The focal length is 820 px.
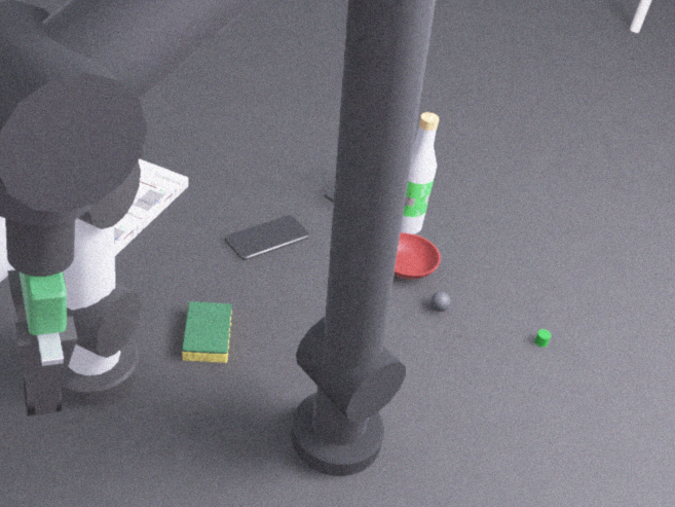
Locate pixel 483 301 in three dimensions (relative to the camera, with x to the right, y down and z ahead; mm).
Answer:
(249, 82, 1388)

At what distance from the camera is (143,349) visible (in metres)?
1.218

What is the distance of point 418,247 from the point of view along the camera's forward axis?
1.455 m

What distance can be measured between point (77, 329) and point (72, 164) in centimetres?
58.4

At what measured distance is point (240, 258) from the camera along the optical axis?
1.393 meters

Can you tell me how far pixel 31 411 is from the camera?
27.25 inches

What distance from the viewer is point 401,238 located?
1456 mm

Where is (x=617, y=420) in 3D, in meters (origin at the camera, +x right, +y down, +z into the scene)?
(0.424, 0.252, 1.224)

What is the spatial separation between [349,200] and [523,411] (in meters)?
0.564

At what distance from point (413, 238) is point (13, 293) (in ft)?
2.956

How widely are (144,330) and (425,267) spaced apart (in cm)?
49.3

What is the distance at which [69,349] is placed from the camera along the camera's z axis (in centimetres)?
62.9

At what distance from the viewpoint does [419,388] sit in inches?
48.23

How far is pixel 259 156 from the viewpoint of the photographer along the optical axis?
1.632m

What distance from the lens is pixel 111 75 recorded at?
0.496 metres

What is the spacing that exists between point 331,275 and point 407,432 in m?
0.360

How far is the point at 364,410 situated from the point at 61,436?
1.344 feet

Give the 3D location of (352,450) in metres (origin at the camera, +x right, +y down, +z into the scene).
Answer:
(0.021, 0.263, 1.082)
